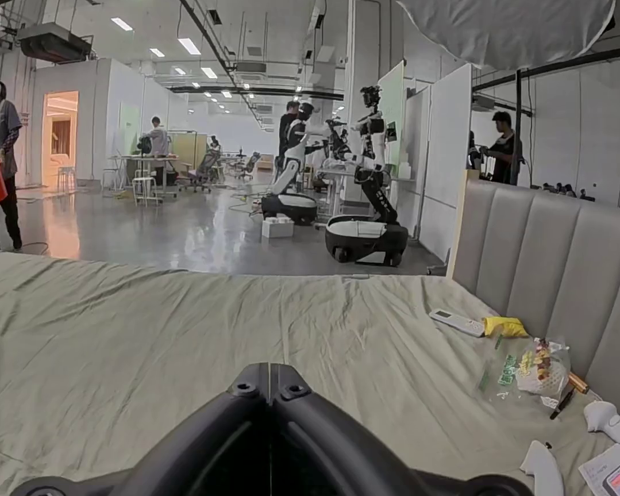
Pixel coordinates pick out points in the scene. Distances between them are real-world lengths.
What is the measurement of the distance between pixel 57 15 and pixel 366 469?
8294mm

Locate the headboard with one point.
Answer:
(614,295)

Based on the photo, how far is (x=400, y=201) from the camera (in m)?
4.08

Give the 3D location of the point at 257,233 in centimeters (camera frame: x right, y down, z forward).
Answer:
(-60.6, -17.0, 371.2)

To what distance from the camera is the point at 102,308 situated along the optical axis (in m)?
0.67

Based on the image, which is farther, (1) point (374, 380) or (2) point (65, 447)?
(1) point (374, 380)

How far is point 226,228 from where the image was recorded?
381.9cm

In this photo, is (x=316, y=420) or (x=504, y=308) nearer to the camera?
(x=316, y=420)

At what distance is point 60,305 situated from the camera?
63.7 cm

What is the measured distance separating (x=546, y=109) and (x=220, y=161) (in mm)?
7559

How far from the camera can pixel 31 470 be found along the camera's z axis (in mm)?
237

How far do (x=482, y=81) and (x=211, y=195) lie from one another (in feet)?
26.59

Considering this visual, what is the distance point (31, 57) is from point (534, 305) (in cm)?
851.4

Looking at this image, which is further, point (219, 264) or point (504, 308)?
point (219, 264)

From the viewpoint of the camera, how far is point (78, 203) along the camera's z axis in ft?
14.95

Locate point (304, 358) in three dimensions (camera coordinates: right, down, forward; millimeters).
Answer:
(-7, 215, 616)

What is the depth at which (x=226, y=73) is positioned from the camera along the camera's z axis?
669.0cm

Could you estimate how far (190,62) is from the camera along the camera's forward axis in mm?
6477
